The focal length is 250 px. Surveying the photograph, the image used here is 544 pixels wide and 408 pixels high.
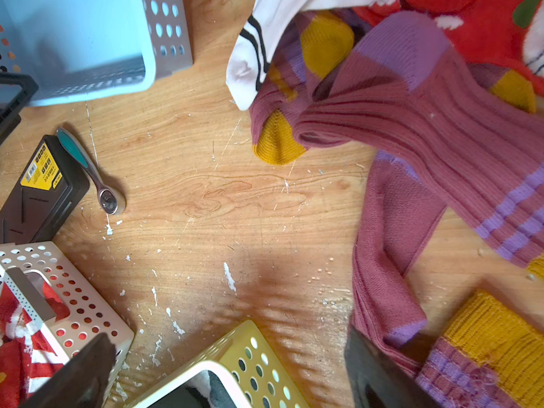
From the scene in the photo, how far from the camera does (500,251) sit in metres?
0.19

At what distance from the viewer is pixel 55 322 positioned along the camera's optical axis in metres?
0.23

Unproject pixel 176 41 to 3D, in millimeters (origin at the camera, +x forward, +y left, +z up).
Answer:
(219, 88, 139)

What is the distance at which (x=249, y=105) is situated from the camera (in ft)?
0.66

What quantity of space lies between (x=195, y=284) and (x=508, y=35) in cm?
29.7

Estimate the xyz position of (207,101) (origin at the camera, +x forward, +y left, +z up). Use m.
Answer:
(0.252, 0.068, 0.098)

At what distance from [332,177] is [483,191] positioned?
93 millimetres

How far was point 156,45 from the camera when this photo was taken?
190 millimetres

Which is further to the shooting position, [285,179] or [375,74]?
[285,179]

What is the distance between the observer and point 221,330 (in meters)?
0.26

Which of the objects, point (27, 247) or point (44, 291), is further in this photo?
point (27, 247)

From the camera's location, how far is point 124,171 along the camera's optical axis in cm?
28.6

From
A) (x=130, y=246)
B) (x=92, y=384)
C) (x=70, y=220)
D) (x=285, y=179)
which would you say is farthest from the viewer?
(x=70, y=220)

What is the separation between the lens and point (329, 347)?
0.23m

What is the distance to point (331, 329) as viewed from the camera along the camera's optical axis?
0.760ft

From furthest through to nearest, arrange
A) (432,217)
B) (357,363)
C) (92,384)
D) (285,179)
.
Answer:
(285,179) > (432,217) > (357,363) > (92,384)

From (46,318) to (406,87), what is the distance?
0.35 meters

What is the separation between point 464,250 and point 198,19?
29.9cm

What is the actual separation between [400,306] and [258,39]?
0.20 m

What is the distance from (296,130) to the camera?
181 millimetres

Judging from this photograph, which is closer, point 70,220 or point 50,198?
point 50,198

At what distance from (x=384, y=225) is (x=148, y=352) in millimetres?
290

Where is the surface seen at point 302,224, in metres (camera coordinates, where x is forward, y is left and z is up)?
(0.234, -0.026, -0.017)
